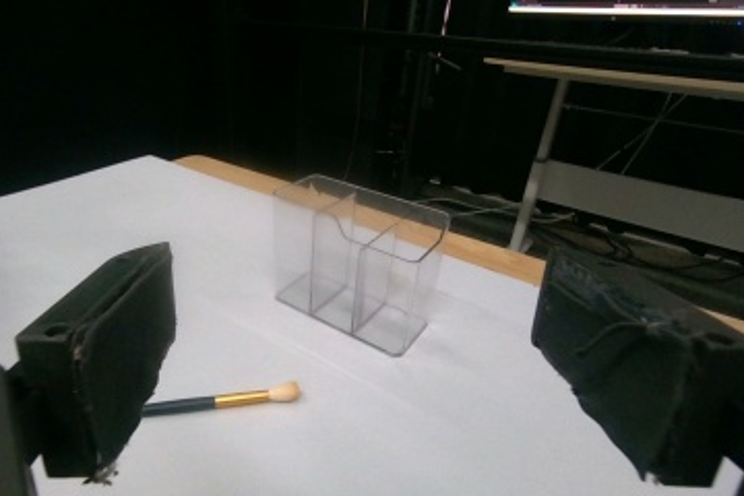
1. Along the viewing direction, how far away is the makeup brush at <284, 393>? Say it as you would aloud.
Thirty centimetres
2. Would you say the organizer at <356, 249> is wider than 7 centimetres?
Yes
